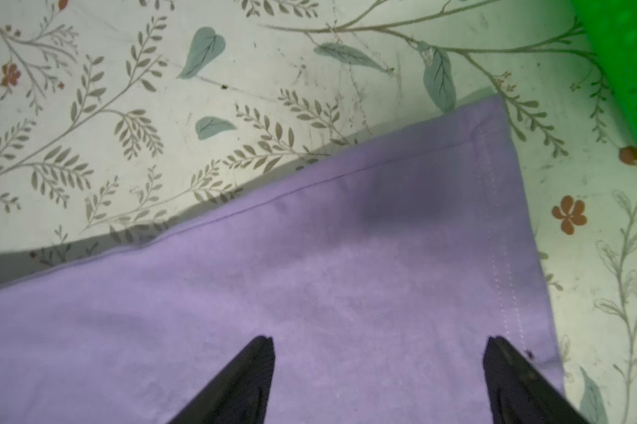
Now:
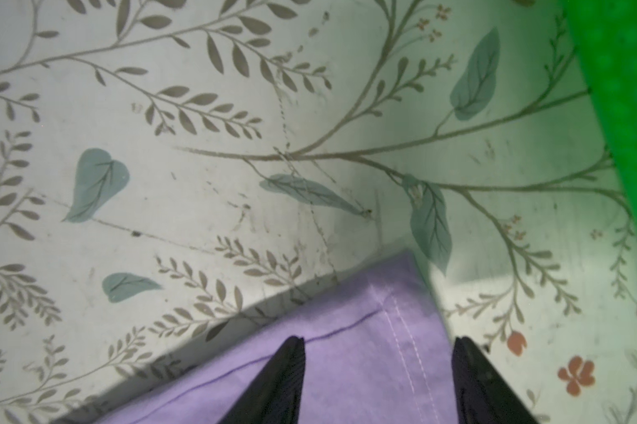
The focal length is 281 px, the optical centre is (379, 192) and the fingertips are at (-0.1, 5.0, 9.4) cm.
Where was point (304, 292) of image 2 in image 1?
[340, 133]
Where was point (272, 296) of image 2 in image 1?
[315, 136]
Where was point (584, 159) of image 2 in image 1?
[559, 27]
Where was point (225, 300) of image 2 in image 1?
[281, 139]
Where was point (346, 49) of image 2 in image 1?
out of view
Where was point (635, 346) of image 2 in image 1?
[621, 187]
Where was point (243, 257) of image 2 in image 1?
[297, 105]
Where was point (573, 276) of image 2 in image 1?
[558, 122]
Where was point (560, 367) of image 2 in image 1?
[553, 206]
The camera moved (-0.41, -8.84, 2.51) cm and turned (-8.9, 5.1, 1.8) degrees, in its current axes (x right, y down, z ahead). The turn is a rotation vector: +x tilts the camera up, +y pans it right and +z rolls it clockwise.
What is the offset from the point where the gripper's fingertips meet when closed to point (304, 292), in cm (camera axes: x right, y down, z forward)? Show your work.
Match in image 1: (340, 133)
Lens distortion: small
With the camera's turn undone = (340, 133) rotated by (8.9, -5.1, -1.8) degrees = (309, 86)
Parallax in y = 86 − 292 = -206 px
Pixels from centre = 86 − 192 = -106 px
Depth = (focal length × move down − pixels from centre × move ahead) / parallax = (281 × (-8.84) − (-106) × 2.51) / (-206) = (-2484.04 − (-266.06)) / (-206) = -2217.98 / (-206) = 10.8 cm
Right of the camera ≈ -2.8 cm
Down from the camera ≈ 3.6 cm
Offset = (right, down, depth) − fingertips = (-2.8, 3.6, 10.8) − (-0.1, 5.0, 9.4) = (-2.7, -1.4, 1.4) cm
Between the fingers? no
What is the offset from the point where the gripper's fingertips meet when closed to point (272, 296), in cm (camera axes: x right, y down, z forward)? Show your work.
Match in image 1: (315, 136)
Lens distortion: small
With the camera's turn undone = (315, 136) rotated by (8.9, -5.1, -1.8) degrees = (282, 89)
Parallax in y = 89 − 296 = -207 px
Pixels from centre = 89 − 192 = -103 px
Depth = (focal length × move down − pixels from centre × move ahead) / parallax = (281 × (-8.84) − (-103) × 2.51) / (-207) = (-2484.04 − (-258.53)) / (-207) = -2225.51 / (-207) = 10.8 cm
Right of the camera ≈ -4.1 cm
Down from the camera ≈ 3.7 cm
Offset = (right, down, depth) − fingertips = (-4.1, 3.7, 10.8) − (-0.1, 5.0, 9.4) = (-4.0, -1.3, 1.4) cm
Between the fingers? no
